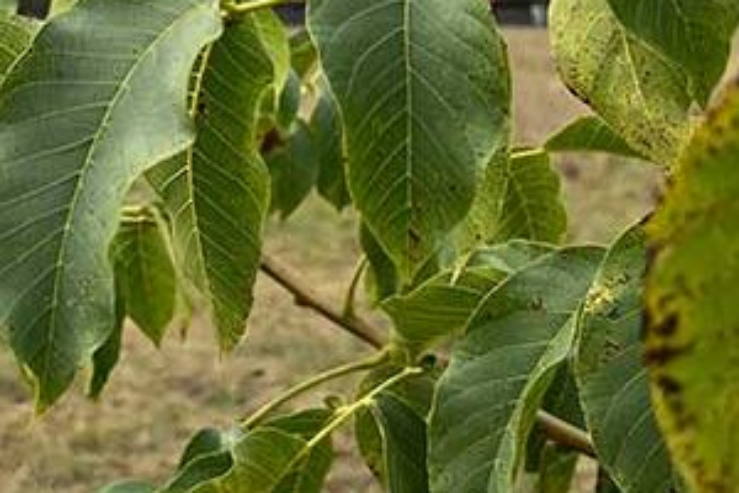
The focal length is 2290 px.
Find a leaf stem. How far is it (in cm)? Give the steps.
Location: (311, 385)
Endpoints: (242, 420), (383, 351)
Apparent size = sqrt((383 - 242)**2 + (420 - 351)**2) = 157 px
True size ~ 5.7 cm
Depth = focal length * true size / apparent size = 2290 * 5.7 / 157 = 83.1 cm
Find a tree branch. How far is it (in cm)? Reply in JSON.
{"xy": [378, 343], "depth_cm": 86.3}
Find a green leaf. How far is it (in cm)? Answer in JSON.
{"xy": [80, 166], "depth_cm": 61.7}
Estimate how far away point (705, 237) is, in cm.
46.2
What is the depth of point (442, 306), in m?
0.740
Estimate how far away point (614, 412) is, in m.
0.646
